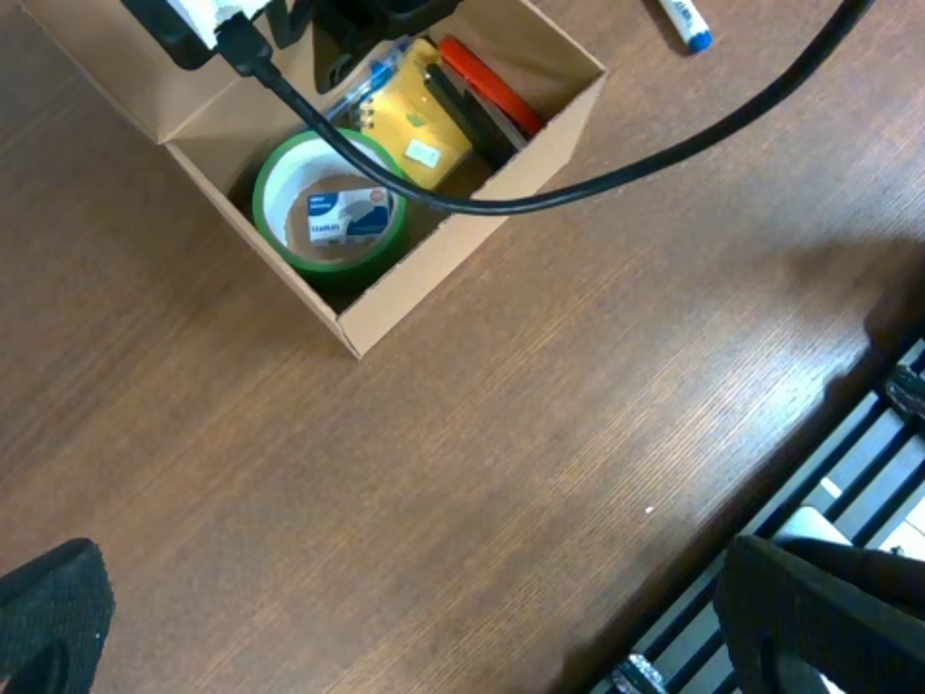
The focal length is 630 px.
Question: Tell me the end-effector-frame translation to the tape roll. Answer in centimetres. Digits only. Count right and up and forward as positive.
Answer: -7.4, 0.6, 32.3

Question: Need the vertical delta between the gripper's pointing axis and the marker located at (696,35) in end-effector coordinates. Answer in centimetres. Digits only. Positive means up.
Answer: 7.7

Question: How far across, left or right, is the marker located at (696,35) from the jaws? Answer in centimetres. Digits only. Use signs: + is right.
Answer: 18.4

